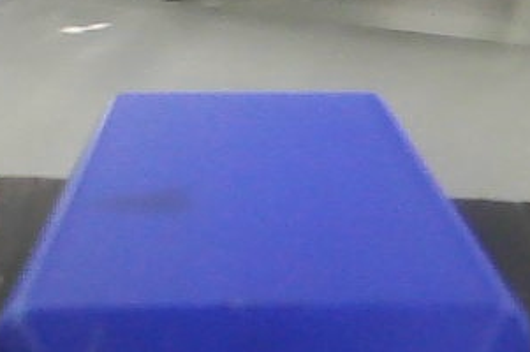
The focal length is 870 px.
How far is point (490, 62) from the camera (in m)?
2.583
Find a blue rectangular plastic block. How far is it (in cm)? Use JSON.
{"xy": [254, 303], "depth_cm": 7.2}
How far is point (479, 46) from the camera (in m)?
2.679
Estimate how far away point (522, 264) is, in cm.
9.5
